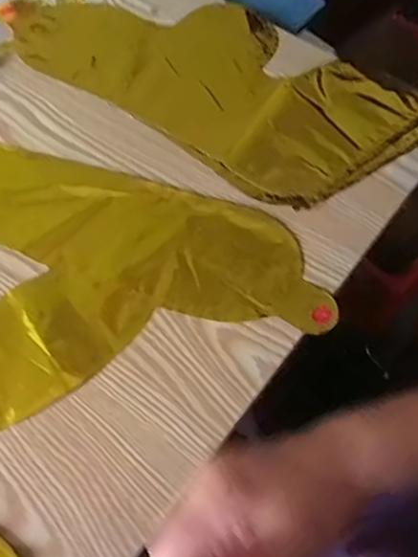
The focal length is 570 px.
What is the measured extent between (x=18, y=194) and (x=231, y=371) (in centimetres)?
23.7

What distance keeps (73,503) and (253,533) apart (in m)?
0.144

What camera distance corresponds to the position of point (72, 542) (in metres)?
0.351

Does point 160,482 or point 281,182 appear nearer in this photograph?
point 160,482

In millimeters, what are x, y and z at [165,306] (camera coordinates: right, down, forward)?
(-33, 21, 431)

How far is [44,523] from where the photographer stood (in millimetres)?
357

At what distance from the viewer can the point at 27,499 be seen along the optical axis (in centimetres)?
36.5

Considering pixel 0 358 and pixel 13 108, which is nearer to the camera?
pixel 0 358

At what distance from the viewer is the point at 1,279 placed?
44.4cm

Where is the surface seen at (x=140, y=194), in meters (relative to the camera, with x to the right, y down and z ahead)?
(-0.058, -0.071, 0.482)

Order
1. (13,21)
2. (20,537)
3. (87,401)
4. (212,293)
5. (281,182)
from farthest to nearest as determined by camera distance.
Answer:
(13,21), (281,182), (212,293), (87,401), (20,537)

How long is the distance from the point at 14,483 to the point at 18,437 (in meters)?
0.029

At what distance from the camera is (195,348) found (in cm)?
41.5

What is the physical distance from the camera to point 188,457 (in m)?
0.374

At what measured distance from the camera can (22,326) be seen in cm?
42.2

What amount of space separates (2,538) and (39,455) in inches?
2.04

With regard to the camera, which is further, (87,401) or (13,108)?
(13,108)

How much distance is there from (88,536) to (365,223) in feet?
1.034

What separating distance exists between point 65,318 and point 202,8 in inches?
14.66

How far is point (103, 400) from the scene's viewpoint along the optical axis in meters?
0.396

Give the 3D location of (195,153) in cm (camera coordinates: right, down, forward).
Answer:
(-1.2, -11.2, 51.0)

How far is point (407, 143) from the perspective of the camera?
0.515m

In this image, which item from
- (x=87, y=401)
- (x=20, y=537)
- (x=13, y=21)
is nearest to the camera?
(x=20, y=537)
